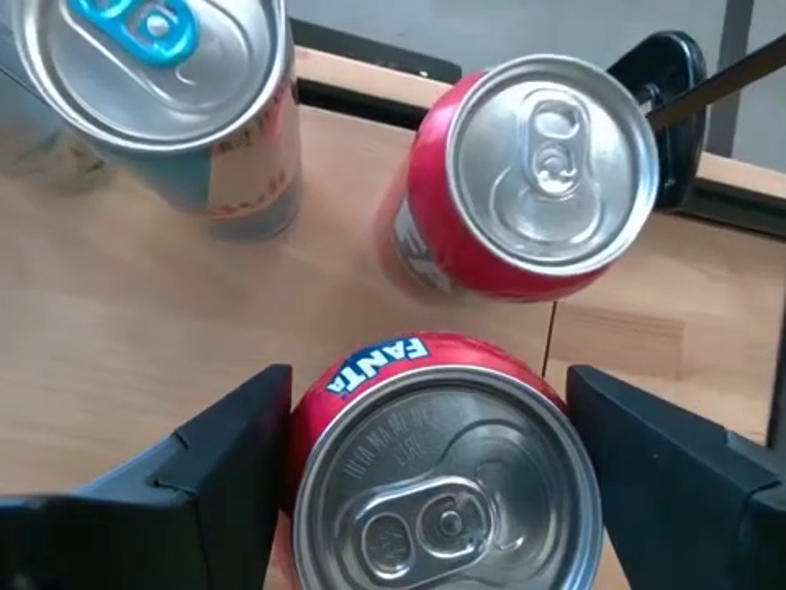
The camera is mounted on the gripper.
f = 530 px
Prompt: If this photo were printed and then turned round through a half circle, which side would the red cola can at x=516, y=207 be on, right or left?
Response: left

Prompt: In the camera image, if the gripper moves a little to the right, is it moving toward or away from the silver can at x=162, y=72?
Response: away from

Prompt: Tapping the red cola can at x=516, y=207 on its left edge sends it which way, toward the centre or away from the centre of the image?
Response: away from the centre

